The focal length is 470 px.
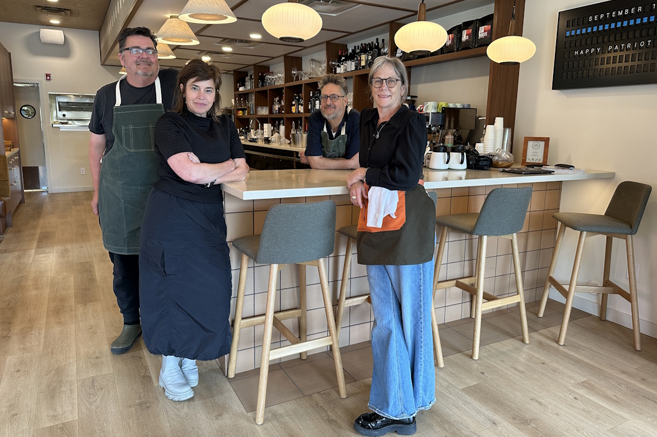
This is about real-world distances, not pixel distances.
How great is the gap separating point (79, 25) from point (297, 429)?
27.3ft

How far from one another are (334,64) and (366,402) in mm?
4840

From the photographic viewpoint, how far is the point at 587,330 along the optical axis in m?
3.03

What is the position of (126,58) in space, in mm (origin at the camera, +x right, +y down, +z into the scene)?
(-994, -791, 2300)

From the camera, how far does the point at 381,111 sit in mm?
1856

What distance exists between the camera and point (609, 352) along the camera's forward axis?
272 centimetres

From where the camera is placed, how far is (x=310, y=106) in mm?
6446

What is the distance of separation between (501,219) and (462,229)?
0.70 feet

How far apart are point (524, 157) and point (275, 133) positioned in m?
4.34

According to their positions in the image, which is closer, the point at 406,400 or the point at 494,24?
the point at 406,400

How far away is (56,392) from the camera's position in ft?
7.22

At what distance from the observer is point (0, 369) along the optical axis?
240cm

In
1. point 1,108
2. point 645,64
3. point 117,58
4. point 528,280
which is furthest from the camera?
point 117,58

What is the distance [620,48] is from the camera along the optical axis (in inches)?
115

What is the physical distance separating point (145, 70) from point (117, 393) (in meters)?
1.57

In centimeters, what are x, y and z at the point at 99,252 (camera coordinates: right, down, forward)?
(-220, 33, 449)

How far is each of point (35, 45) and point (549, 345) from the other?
8901mm

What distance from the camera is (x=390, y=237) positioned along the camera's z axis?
6.10ft

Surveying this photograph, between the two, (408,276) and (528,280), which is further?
(528,280)

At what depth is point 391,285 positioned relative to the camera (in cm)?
193

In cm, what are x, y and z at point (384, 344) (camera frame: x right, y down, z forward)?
(23, 52, 193)

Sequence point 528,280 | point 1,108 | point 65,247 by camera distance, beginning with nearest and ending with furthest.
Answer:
1. point 528,280
2. point 65,247
3. point 1,108

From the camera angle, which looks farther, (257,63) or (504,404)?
(257,63)
